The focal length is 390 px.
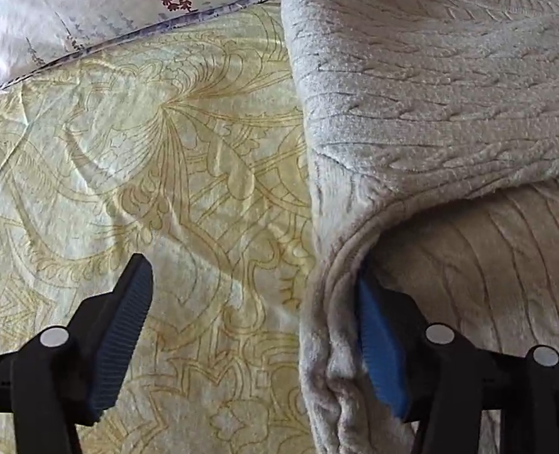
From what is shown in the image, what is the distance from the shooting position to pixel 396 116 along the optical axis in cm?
13.3

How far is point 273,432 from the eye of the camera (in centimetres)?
10.7

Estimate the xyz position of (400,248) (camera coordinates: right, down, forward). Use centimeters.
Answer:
(3.8, 0.7, 11.6)

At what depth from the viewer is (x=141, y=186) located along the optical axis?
162 mm

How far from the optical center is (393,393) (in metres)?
0.076

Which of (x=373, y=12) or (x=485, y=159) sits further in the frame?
(x=373, y=12)

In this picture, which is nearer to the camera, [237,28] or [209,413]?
[209,413]

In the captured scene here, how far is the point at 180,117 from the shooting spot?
0.182 m

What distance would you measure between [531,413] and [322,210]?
87 mm

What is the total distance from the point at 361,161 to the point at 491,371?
0.077 m

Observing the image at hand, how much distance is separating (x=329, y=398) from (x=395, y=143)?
0.084 m

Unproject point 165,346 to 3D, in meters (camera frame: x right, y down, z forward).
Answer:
(-0.038, 0.042, 0.124)

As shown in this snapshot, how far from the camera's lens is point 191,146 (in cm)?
17.2

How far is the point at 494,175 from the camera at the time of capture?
119 millimetres

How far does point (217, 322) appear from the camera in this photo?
0.421ft

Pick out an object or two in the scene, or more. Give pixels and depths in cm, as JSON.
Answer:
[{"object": "bed", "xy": [99, 159], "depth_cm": 18.0}]

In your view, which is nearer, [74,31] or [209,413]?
[209,413]

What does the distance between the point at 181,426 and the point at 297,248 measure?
7.4 centimetres
